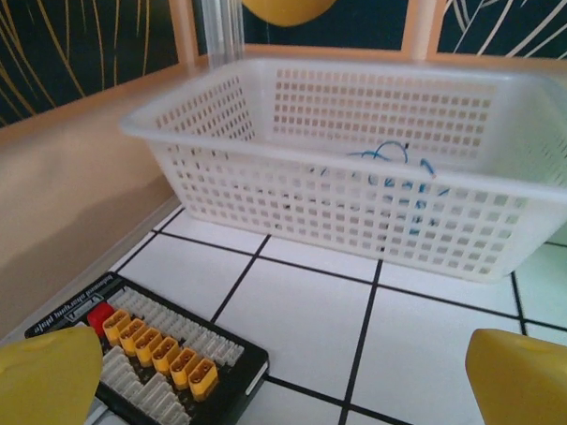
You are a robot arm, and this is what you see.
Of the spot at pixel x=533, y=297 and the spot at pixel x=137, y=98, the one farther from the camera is the spot at pixel x=137, y=98.
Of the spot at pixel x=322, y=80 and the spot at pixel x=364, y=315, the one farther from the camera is the spot at pixel x=322, y=80.
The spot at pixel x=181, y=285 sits 0.29 metres from the camera.
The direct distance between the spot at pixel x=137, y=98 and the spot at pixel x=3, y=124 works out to 0.15 metres.
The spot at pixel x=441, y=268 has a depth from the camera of 0.28 metres.
